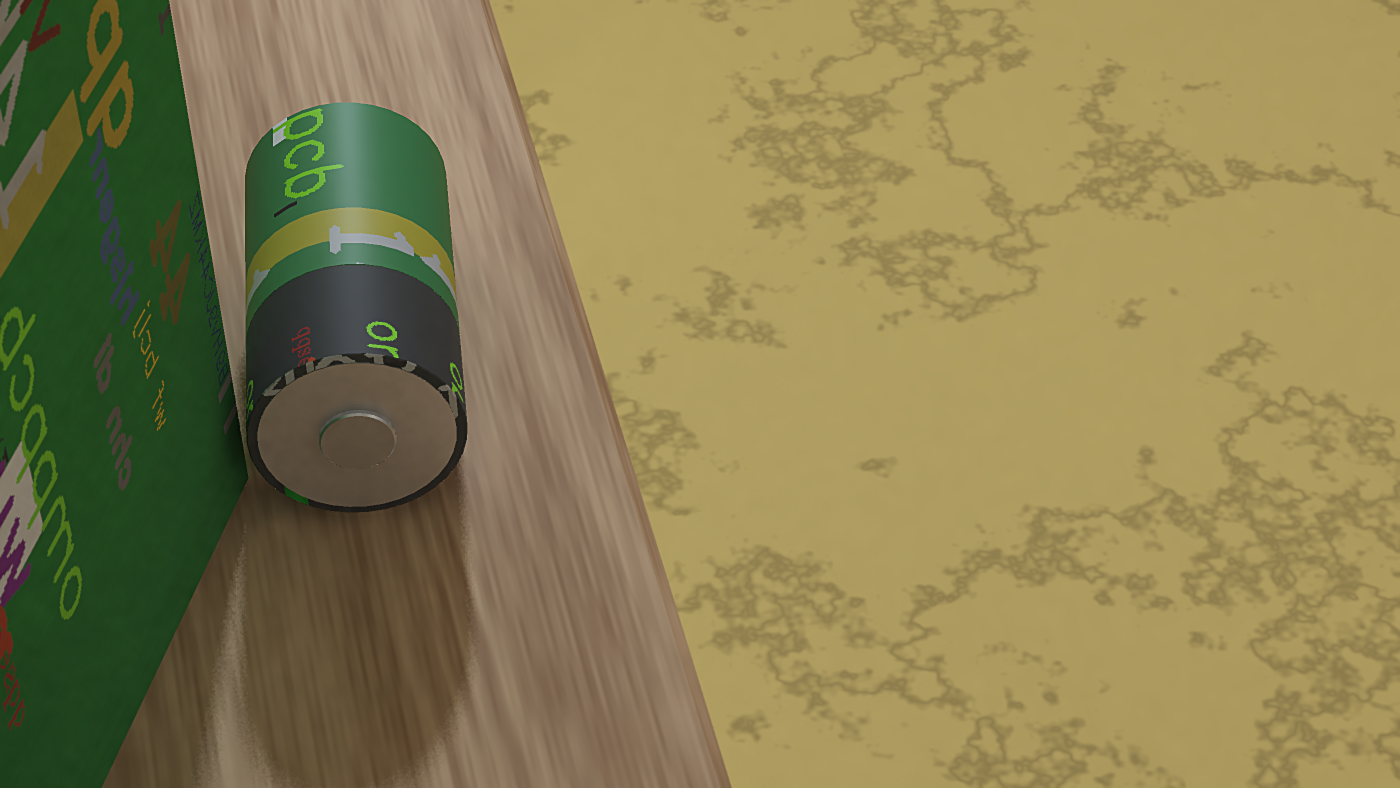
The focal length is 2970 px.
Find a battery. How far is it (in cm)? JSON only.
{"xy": [351, 311], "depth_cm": 44.0}
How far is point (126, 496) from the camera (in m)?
0.409
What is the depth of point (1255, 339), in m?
1.625
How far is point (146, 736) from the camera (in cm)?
42.4
